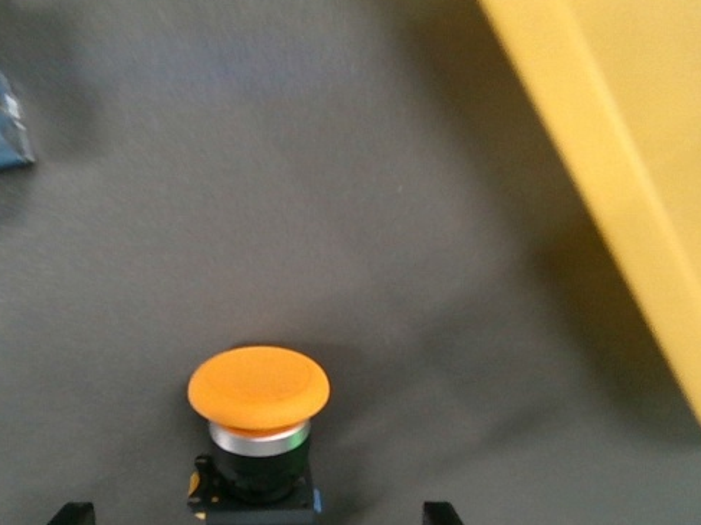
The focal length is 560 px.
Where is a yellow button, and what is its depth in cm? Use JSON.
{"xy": [259, 387], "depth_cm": 15.4}
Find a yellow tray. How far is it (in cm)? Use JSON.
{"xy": [628, 64], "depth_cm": 14.7}
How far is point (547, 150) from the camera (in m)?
0.16
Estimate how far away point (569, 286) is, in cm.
17.1
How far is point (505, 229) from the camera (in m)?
0.16
